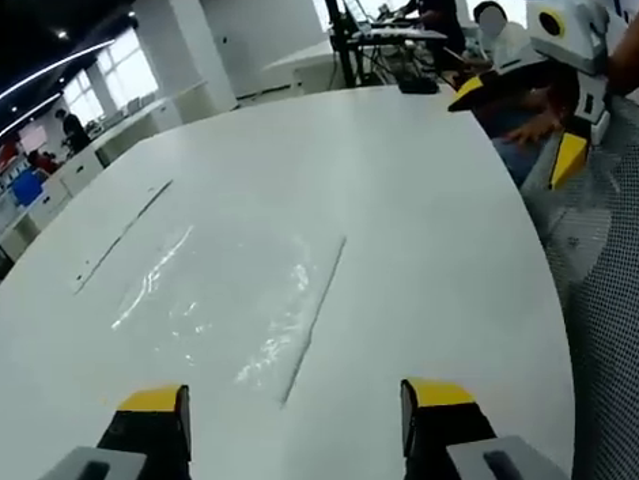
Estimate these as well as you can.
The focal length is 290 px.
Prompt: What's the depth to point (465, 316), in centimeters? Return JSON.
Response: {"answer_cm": 19.4}

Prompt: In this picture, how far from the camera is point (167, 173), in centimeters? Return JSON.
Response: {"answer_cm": 58.3}

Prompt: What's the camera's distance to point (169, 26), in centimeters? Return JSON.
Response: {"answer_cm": 284.6}

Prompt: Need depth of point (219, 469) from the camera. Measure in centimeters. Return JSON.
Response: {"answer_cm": 14.0}

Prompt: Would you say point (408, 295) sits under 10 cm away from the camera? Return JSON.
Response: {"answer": false}

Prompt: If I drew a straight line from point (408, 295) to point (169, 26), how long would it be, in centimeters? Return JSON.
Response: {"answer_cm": 460.6}

